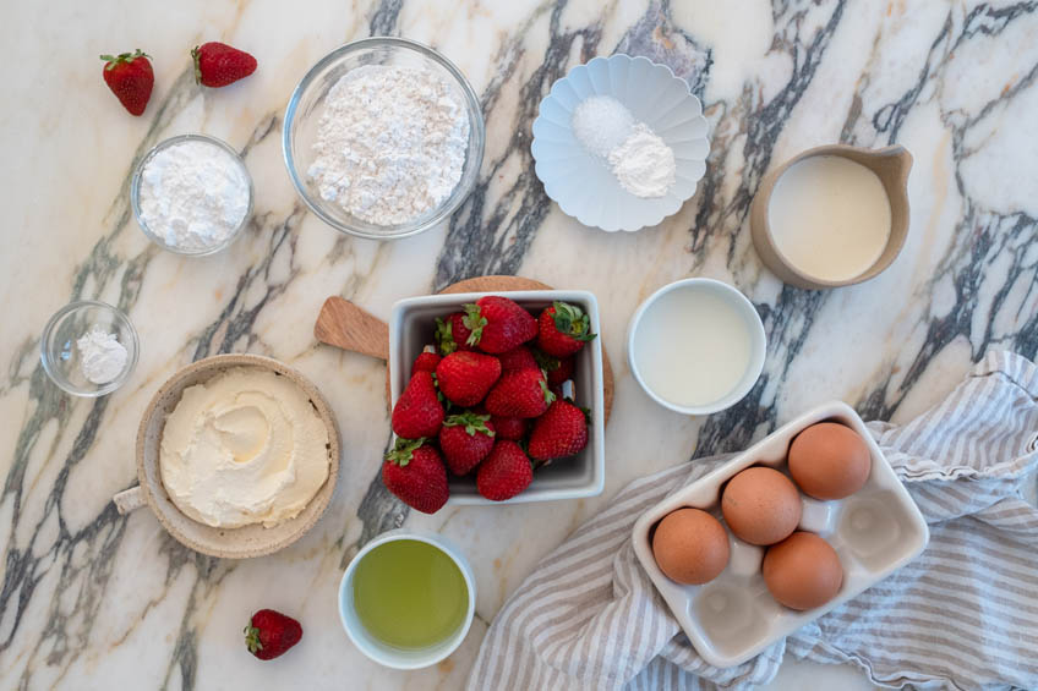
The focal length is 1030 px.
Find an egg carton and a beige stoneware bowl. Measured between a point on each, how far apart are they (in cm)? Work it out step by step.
Egg carton: pixel (741, 585), depth ≈ 63.7 cm
Beige stoneware bowl: pixel (201, 531), depth ≈ 65.0 cm
Gap in the image plane ≈ 33.8 cm
Depth gap = 65.0 − 63.7 = 1.3 cm
Total distance = √(gap in the image plane² + depth gap²) = √(33.8² + 1.3²) = 33.8 cm
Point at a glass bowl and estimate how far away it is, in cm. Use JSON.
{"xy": [313, 108], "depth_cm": 67.3}
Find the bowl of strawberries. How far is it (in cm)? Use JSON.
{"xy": [495, 398], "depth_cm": 57.6}
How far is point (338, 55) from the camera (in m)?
0.666
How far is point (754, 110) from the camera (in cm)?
69.1
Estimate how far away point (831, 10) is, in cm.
69.5
